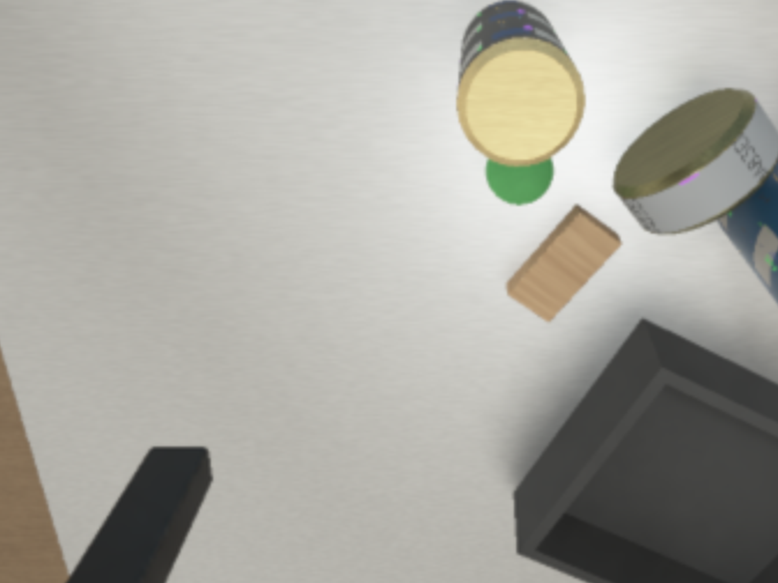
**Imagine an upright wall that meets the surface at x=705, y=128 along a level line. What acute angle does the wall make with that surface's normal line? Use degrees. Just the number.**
90

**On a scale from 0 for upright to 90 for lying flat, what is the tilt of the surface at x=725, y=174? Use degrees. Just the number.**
79

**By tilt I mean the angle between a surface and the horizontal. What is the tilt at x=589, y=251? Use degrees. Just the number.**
0

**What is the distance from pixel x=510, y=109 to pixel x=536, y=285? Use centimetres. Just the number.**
18.4

